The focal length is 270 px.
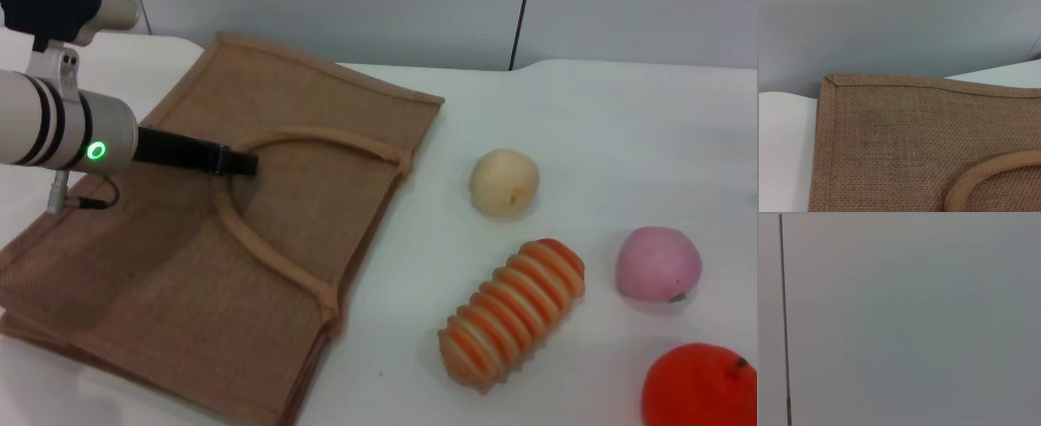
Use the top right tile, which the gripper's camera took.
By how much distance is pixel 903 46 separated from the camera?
28.3 cm

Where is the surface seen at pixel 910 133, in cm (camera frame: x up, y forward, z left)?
(-2.4, 24.4, -1.2)

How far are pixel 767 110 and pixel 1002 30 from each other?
10.43 inches

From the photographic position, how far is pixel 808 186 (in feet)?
0.686

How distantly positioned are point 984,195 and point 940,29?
167 mm

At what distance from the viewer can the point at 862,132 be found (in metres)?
0.236

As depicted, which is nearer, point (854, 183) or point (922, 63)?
point (854, 183)

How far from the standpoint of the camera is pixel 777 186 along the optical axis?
0.205 m

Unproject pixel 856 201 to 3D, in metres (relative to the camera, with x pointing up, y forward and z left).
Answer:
(-0.069, 0.197, 0.029)

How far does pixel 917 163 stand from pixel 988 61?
0.622 feet

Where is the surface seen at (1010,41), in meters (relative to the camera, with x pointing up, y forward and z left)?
(0.080, 0.331, -0.138)

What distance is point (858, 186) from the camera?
0.672 ft

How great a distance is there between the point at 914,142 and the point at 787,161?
4.20 inches

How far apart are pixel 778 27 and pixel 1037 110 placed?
271 millimetres

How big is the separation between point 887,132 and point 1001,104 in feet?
0.447

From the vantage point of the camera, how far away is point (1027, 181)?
23.0 centimetres

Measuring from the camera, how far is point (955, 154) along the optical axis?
238 millimetres

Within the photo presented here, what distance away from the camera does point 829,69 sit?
10.76 inches

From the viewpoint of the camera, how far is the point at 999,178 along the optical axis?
229 mm

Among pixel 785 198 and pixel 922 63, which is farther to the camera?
pixel 922 63

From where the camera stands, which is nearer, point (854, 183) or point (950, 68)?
point (854, 183)
